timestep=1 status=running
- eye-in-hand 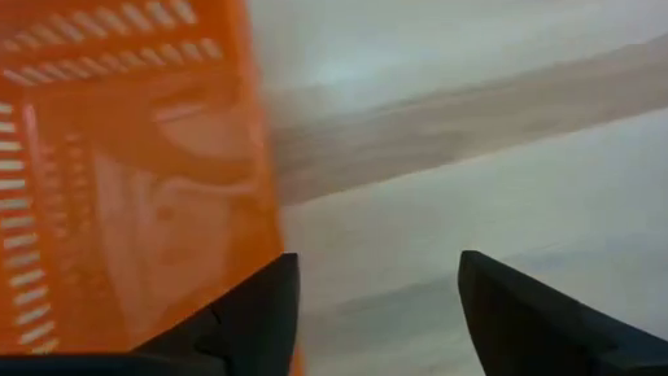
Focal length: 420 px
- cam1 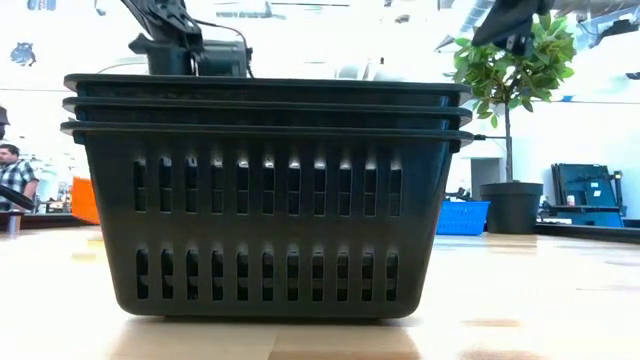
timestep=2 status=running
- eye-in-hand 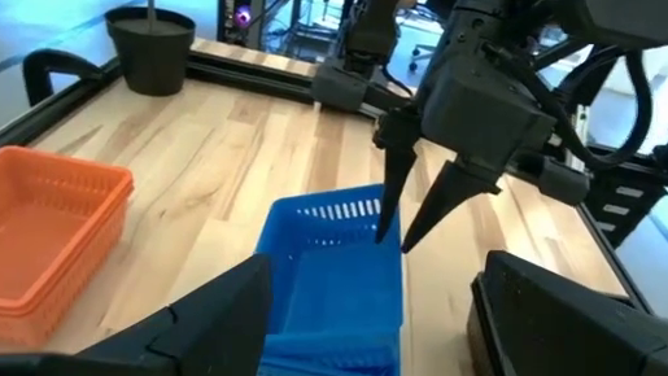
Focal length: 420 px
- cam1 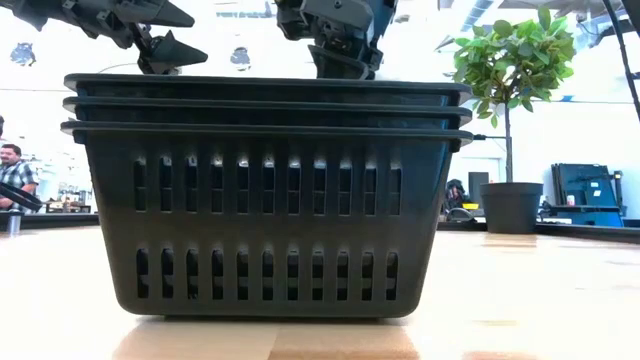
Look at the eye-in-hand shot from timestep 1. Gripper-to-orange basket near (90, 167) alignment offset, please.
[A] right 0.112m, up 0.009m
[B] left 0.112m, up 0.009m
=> B
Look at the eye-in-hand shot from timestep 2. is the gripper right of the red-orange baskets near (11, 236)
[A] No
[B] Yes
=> B
